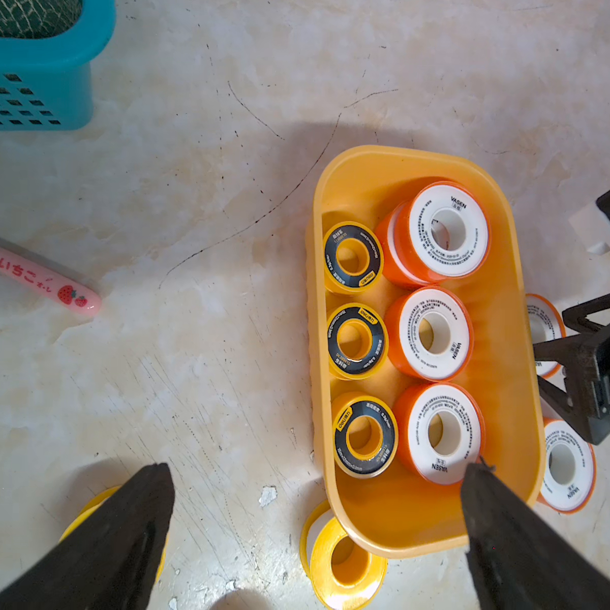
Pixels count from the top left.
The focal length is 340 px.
Operator: What depth would a depth sensor at the camera report for the orange sealing tape roll at <428, 323>, in cm?
Robot: 29.1 cm
Operator: Is the orange-rimmed VASEN tape roll at <438, 416> left or right of the robot hand?
Robot: right
Operator: Lateral offset, tool tip to the orange sealing tape roll at <428, 323>, in cm?
Robot: right: 10.4 cm
Operator: Quick one: depth of the orange-rimmed VASEN tape roll at <438, 416>, in cm?
Robot: 27.6 cm
